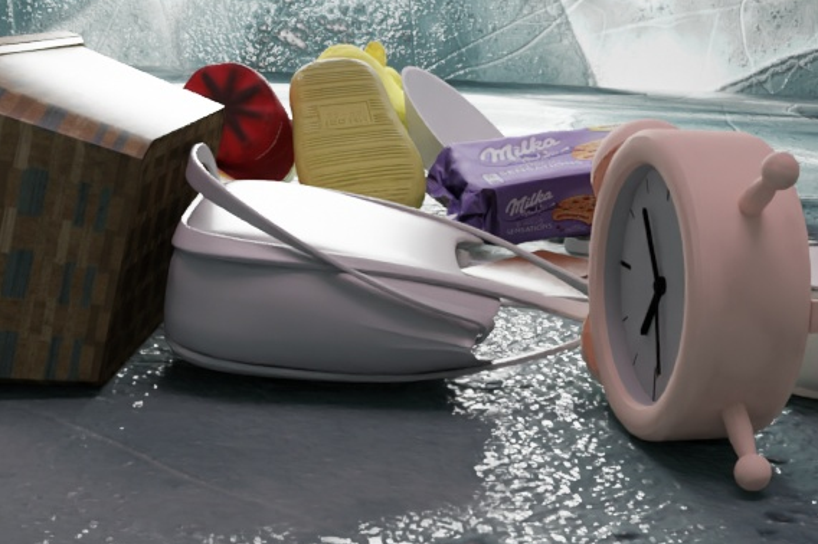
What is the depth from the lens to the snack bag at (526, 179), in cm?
98.6
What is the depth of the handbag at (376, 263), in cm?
67.1
